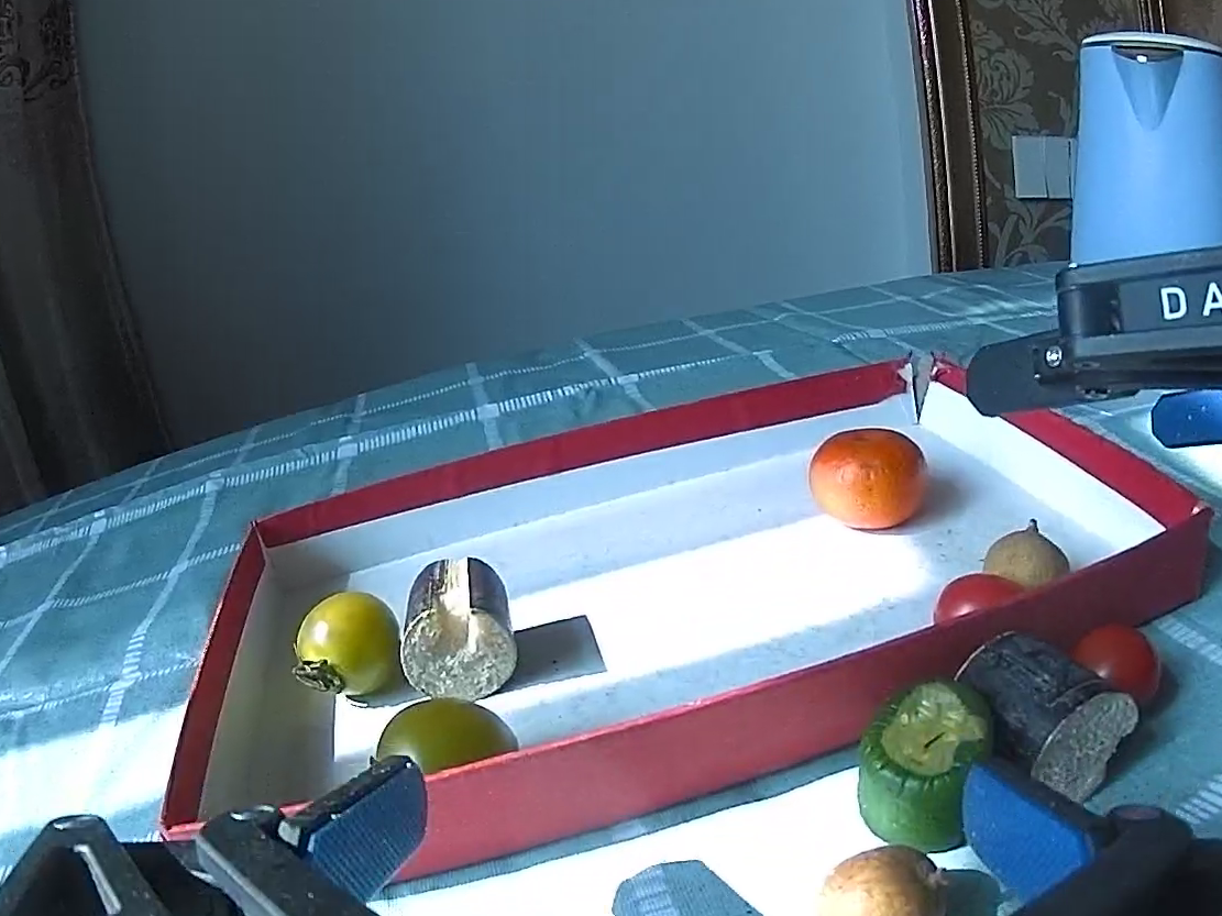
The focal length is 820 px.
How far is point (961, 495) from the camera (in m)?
0.33
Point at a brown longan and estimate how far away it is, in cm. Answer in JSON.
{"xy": [882, 906], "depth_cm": 14.1}
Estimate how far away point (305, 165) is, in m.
0.99
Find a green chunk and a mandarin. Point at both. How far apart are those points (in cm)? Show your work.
Green chunk: at (922, 763), depth: about 17.0 cm
Mandarin: at (867, 477), depth: about 29.6 cm
Gap across the image: about 7.7 cm
Depth gap = 29.6 - 17.0 = 12.6 cm
Distance = sqrt(gap across the image^2 + depth gap^2) = sqrt(7.7^2 + 12.6^2) = 14.8 cm
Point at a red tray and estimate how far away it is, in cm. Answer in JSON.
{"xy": [718, 741], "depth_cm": 19.0}
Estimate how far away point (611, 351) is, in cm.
59.3
